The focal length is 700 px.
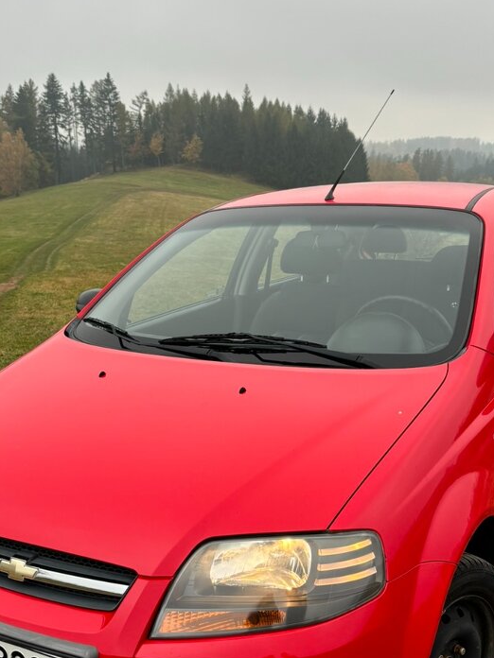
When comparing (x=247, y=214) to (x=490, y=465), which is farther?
(x=247, y=214)

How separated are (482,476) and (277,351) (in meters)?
0.77

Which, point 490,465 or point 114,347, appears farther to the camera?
point 114,347

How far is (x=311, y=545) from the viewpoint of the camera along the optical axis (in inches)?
61.7

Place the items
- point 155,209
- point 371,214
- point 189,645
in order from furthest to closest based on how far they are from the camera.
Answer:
point 155,209 → point 371,214 → point 189,645

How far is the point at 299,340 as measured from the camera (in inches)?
96.0

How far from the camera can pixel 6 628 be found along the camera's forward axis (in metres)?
1.58

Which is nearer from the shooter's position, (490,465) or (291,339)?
(490,465)

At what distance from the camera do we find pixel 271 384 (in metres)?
2.14

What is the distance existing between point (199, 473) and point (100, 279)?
1508 cm

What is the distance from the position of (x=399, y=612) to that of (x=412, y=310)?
1155 millimetres

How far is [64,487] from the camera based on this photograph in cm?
177

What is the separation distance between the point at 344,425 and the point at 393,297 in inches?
32.6

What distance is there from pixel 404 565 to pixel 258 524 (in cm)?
36

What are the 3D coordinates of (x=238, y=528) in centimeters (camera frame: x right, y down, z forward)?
(-2, 46, 158)

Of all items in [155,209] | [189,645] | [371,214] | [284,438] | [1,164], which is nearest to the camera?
[189,645]

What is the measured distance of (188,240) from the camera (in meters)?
3.26

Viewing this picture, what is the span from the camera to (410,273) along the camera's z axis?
2.62 m

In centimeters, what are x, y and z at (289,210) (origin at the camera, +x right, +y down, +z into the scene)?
(19, -52, 316)

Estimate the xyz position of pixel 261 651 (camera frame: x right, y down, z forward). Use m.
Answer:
(0.03, 0.69, 1.46)

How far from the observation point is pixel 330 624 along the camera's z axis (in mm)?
1500

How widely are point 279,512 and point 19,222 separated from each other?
40396 mm

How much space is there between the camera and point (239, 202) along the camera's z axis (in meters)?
3.51
